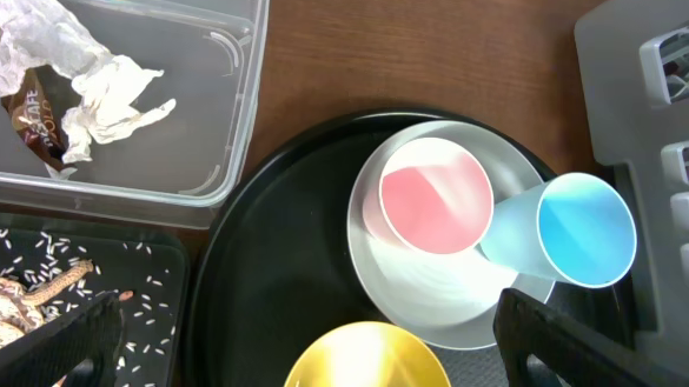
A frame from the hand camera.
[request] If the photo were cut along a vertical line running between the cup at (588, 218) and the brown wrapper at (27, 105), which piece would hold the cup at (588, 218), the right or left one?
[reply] right
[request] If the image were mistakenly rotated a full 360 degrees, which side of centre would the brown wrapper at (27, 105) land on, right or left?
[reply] left
